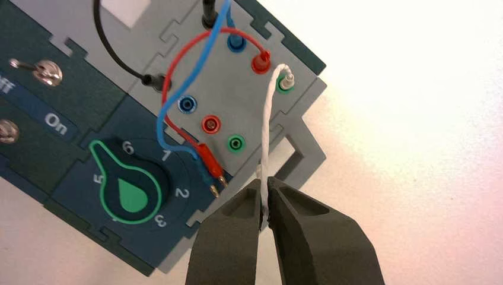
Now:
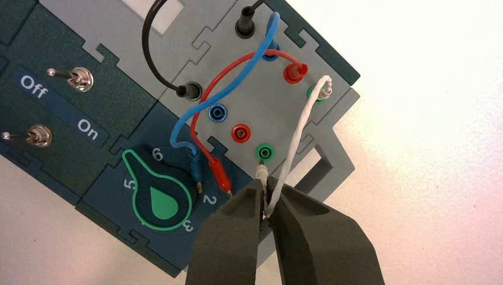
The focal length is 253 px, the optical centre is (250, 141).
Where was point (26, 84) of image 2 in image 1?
out of view
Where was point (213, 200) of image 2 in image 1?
[185, 194]
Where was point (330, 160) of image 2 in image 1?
[301, 150]
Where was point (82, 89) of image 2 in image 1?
[50, 83]
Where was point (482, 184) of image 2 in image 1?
[458, 176]
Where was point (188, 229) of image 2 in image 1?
[161, 224]
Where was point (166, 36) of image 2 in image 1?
[135, 30]
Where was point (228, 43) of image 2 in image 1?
[195, 36]
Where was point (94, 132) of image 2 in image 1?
[62, 127]
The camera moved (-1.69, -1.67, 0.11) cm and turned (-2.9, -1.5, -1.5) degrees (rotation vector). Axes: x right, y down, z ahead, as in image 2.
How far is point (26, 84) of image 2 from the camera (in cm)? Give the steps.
Match in image 1: out of view, so can't triangulate
Depth by eye ~ 17.7 cm
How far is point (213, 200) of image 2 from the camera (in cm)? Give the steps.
Match in image 1: (185, 194)
Lens distortion: small
With the camera's turn undone = (185, 194) rotated by (2.9, 1.5, 1.5) degrees = (191, 179)
Shift in x = 191 - 213 = -22 px
Pixels from centre = 191 - 250 = -59 px
Depth = (focal length * move right - pixels from centre * move ahead) / shift = (253 * (-1.69) - (-59) * 0.11) / (-22) = (-427.57 - (-6.49)) / (-22) = -421.08 / (-22) = 19.1 cm
